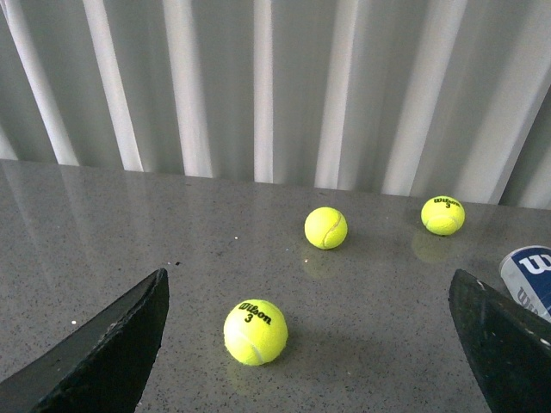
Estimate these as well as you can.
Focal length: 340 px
Query: Is the can at pixel x=525, y=270 located at the right of the gripper, in this picture?
Result: yes
Query: Tell me the along-axis distance from the gripper's tips to the can at pixel x=525, y=270.
Result: That'd be 9.3 inches.
